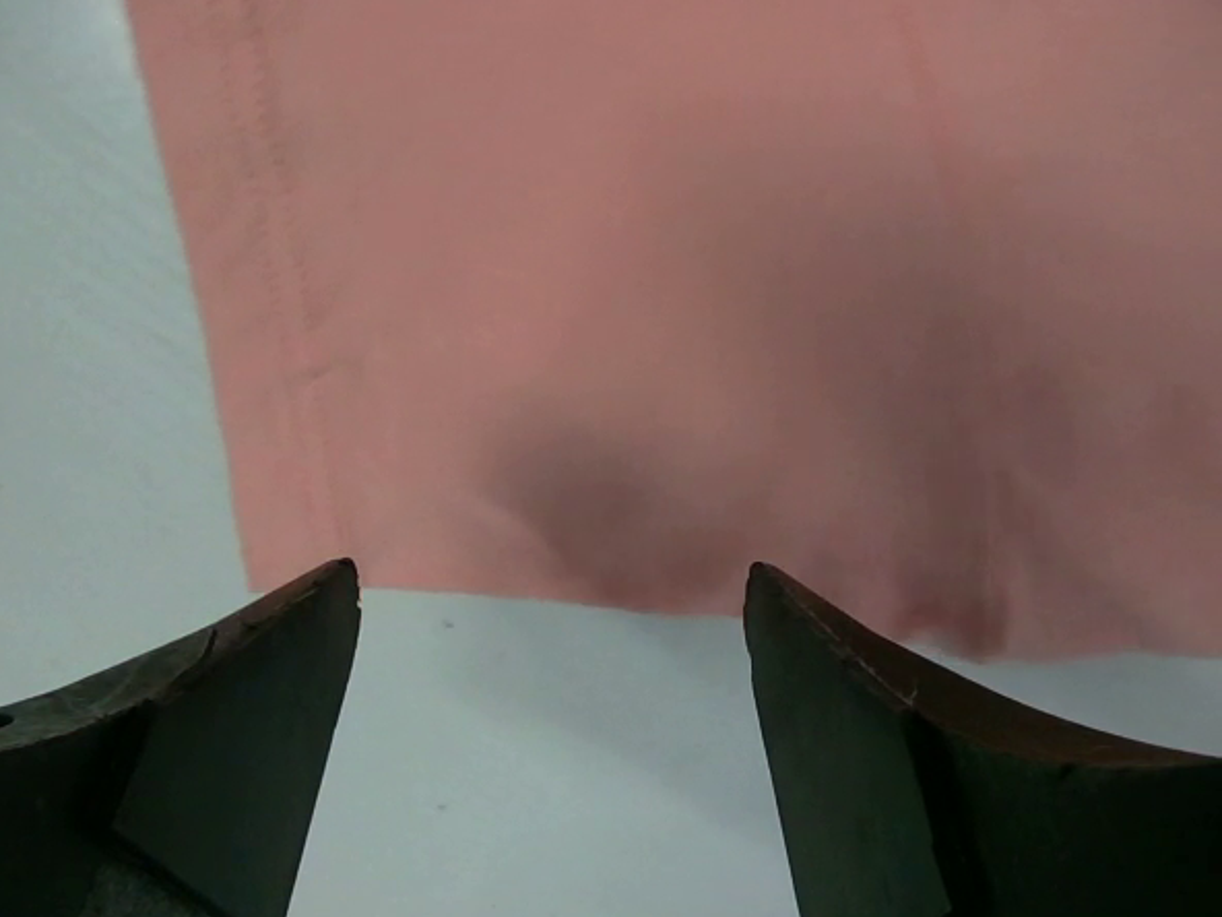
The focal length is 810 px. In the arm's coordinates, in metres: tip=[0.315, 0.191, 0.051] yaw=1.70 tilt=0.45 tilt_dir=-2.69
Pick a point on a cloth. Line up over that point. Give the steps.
Cloth: at (614, 296)
Going straight down, the gripper lands at: (579, 495)
Gap right in the picture ~ 0.008 m
Gap up in the picture ~ 0.044 m
Picture right, in the arm's axes = (cos(yaw), sin(yaw)) = (cos(1.70), sin(1.70)) = (-0.129, 0.992)
Picture up, in the arm's axes = (-sin(yaw), cos(yaw)) = (-0.992, -0.129)
Move = gap right * picture right + gap up * picture up = 0.008 * (-0.129, 0.992) + 0.044 * (-0.992, -0.129) = (-0.045, 0.002) m
Goal = tip + move = (0.315, 0.191) + (-0.045, 0.002) = (0.270, 0.193) m
Length of the move = sqrt((-0.045)**2 + 0.002**2) = 0.045 m
Lined up already (within 0.02 m)? 0.045 >= 0.02, so no
